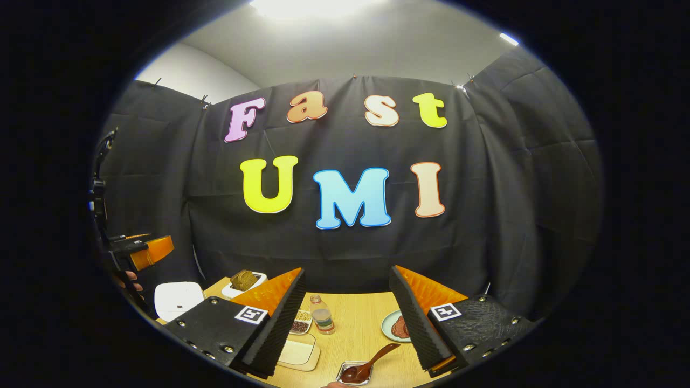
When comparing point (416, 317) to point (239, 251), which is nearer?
point (416, 317)

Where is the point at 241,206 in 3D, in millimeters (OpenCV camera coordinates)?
(-560, 53, 804)

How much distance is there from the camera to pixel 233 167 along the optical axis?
2.635ft

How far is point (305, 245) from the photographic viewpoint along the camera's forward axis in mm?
793

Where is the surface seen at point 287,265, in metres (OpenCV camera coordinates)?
(-0.305, 0.394, 0.787)

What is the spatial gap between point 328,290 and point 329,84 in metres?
1.338

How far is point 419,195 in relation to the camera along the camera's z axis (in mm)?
791

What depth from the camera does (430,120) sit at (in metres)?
0.830

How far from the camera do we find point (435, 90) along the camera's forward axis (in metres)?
0.853

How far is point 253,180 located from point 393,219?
742mm

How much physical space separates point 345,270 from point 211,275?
0.866 m

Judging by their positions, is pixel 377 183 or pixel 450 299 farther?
pixel 377 183

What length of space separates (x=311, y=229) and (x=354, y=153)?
1.521 ft

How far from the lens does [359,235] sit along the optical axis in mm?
786

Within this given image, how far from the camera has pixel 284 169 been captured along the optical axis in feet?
2.687

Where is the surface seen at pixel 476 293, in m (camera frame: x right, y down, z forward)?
(0.750, 0.631, 0.632)

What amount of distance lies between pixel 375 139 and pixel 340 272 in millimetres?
772

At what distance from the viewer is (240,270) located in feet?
2.566

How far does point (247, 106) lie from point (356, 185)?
0.877 meters

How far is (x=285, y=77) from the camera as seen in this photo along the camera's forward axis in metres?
1.616
